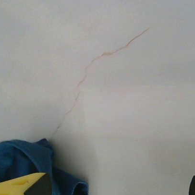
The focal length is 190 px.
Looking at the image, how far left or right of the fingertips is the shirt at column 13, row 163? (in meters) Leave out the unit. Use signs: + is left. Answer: +0.105
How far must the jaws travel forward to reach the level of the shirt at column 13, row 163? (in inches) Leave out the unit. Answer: 2.9
